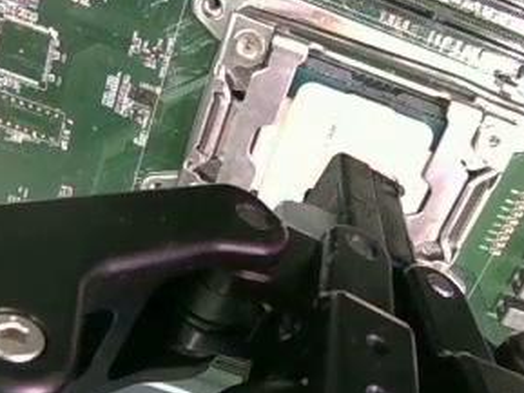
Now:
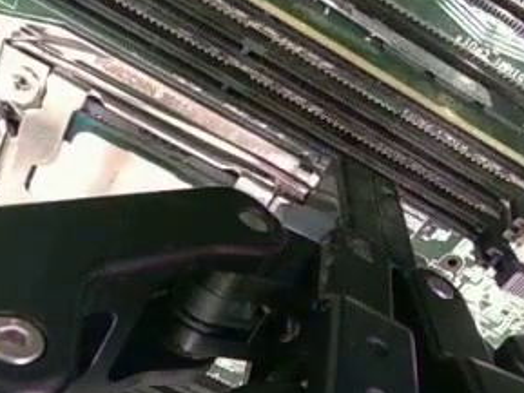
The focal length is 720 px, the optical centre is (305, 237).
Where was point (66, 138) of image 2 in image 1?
[289, 95]
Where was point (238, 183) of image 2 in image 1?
[449, 111]
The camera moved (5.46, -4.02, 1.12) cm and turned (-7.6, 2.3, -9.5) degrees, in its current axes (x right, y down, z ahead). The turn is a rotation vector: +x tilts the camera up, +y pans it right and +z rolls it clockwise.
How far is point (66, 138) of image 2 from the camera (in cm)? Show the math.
Same point in image 1: (289, 95)
Lens distortion: small
Corrected for the turn = (289, 95) rotated by (7.6, -2.3, 9.5) degrees = (292, -10)
Shift in x = 292 - 66 = 226 px
Pixels from centre = 292 - 305 = -13 px
Depth = (focal length · move right - pixels from centre · move ahead) / shift = (720 · 5.46 - (-13) · 1.12) / 226 = (3931.2 - (-14.56)) / 226 = 3945.76 / 226 = 17.5 cm
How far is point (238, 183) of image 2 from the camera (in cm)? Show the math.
Same point in image 1: (449, 111)
Lens distortion: small
Corrected for the turn = (449, 111) rotated by (7.6, -2.3, 9.5) degrees = (450, 36)
Shift in x = 450 - 238 = 212 px
Pixels from centre = 450 - 305 = 145 px
Depth = (focal length · move right - pixels from centre · move ahead) / shift = (720 · 5.46 - 145 · 1.12) / 212 = (3931.2 - 162.4) / 212 = 3768.8 / 212 = 17.8 cm
